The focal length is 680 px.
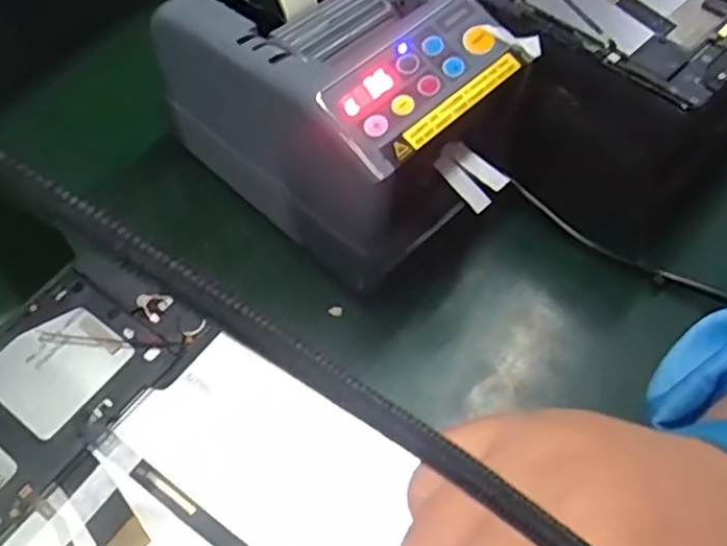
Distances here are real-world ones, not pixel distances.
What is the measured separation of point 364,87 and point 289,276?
13.8cm

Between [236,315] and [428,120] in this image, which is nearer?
[236,315]

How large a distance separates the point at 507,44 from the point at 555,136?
8.4cm

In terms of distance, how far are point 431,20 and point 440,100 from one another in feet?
0.15

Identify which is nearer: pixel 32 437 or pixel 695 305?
pixel 32 437

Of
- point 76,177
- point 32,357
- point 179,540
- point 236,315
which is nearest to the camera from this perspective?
point 236,315

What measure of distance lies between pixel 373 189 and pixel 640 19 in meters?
0.18

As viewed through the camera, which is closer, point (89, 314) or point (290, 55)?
point (89, 314)

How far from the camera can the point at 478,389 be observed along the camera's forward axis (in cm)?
36.5

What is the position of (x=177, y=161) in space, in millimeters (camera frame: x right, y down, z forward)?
(-125, -76, 456)

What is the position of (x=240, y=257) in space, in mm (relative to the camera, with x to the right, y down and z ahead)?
(-74, -10, 408)

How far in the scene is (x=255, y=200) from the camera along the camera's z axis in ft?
1.36

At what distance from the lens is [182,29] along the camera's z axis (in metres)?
0.34

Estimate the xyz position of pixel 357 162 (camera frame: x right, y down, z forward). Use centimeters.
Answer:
(-0.3, -4.9, 29.6)

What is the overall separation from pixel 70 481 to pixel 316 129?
17.2 centimetres

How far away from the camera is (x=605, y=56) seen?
34.0 centimetres

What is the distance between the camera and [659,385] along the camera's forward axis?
0.27 m

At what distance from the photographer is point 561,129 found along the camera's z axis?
38.3 cm

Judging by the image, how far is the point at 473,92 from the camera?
30.8cm

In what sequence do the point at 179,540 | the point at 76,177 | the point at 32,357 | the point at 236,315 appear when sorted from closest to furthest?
1. the point at 236,315
2. the point at 179,540
3. the point at 32,357
4. the point at 76,177

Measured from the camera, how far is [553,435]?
0.17 meters

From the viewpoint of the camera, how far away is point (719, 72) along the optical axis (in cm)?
33.4

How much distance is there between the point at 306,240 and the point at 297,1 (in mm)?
130
